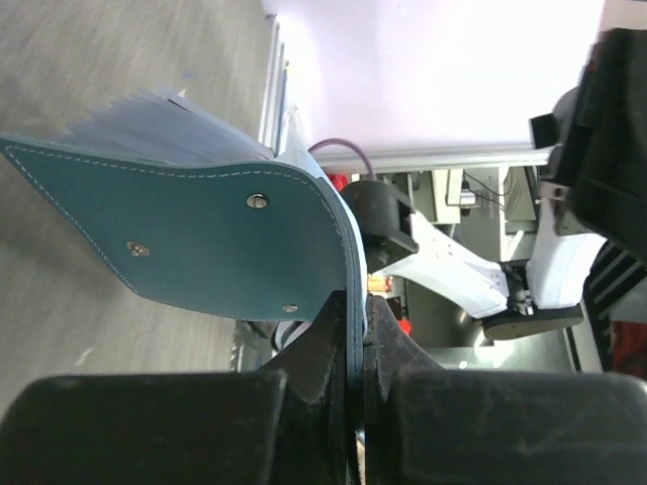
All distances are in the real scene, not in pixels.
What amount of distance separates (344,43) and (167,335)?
1.607 feet

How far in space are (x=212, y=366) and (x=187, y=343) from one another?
4.8cm

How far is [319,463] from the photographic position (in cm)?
6.0

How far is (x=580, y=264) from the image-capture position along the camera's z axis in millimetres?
440

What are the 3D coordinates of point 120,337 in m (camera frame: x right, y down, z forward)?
(-0.097, 0.046, 0.219)

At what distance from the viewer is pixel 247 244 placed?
0.15 meters

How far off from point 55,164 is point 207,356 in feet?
0.67

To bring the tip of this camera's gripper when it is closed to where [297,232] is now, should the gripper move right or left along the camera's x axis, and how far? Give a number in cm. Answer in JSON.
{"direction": "left", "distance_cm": 1.9}

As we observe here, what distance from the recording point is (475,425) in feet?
0.10

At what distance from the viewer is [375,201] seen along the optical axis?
0.42m

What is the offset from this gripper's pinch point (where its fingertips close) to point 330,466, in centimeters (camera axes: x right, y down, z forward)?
(-1.0, 1.2, -8.8)

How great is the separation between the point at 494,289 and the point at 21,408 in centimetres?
52.9

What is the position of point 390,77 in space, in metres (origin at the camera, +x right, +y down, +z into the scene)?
(0.101, -0.246, 0.645)

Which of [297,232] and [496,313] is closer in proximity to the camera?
[297,232]

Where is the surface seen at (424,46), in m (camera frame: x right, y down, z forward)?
(0.141, -0.273, 0.598)

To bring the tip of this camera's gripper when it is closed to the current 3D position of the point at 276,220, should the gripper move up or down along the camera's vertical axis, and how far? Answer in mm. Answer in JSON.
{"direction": "up", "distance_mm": 26}

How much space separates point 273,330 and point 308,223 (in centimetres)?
33.3

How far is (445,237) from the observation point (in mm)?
476

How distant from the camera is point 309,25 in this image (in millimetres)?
586

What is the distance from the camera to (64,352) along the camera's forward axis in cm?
18.2

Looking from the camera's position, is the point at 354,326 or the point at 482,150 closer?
the point at 354,326

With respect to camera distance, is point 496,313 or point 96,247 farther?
point 496,313

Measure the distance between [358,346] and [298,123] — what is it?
0.65m

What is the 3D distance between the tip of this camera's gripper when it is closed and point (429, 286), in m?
0.35

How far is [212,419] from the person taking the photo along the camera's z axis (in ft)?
0.11

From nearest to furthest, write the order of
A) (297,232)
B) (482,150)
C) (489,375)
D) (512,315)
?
1. (489,375)
2. (297,232)
3. (512,315)
4. (482,150)

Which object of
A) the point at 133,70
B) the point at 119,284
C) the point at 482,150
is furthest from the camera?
the point at 482,150
